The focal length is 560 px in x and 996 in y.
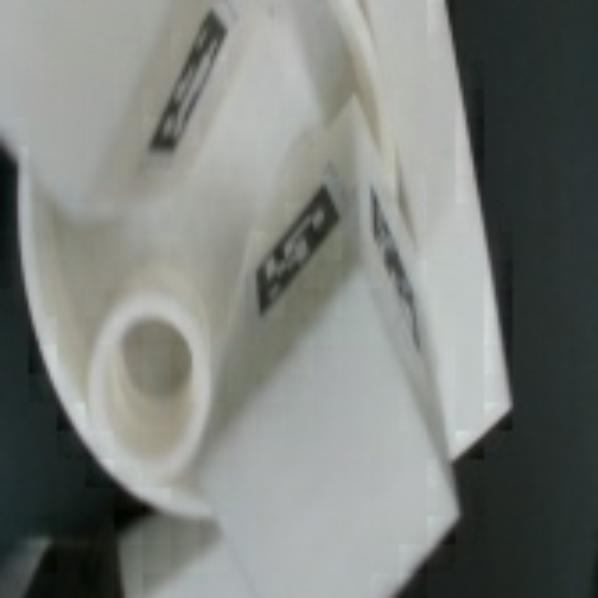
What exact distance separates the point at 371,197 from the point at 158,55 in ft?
0.175

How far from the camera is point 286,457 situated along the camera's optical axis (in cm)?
10.1

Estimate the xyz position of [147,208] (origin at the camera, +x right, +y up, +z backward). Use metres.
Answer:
(-0.046, 0.016, -0.174)

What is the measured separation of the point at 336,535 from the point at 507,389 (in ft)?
0.327

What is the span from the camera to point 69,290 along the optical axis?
0.543 feet

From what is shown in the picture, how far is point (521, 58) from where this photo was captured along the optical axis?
194 millimetres

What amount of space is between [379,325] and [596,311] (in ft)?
0.511

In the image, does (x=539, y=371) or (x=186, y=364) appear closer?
(x=186, y=364)

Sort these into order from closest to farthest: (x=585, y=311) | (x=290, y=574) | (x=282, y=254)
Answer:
1. (x=290, y=574)
2. (x=282, y=254)
3. (x=585, y=311)

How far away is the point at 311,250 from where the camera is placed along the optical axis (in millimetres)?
118

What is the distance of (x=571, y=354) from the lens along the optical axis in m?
0.218

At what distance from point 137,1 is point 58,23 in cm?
1.1

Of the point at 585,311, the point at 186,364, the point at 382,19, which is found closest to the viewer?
the point at 382,19

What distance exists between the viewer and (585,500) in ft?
0.759

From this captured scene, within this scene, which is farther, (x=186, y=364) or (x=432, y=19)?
(x=186, y=364)

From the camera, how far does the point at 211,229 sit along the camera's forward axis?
178 millimetres

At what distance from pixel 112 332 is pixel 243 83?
56mm

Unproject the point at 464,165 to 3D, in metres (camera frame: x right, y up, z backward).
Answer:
(0.049, 0.022, -0.166)

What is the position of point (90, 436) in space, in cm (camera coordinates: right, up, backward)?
(-5.9, -2.2, -16.2)

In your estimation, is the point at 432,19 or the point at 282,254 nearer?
the point at 282,254

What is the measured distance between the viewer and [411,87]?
16.0 cm

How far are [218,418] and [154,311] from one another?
0.063m

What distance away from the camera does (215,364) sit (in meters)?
0.182
